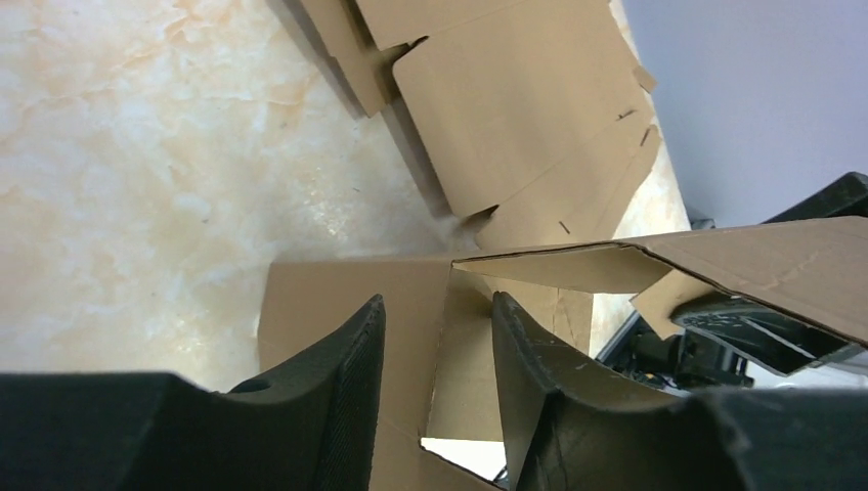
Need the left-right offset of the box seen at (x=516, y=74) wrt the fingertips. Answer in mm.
right: 83 mm

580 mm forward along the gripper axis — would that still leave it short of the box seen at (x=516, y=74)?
no

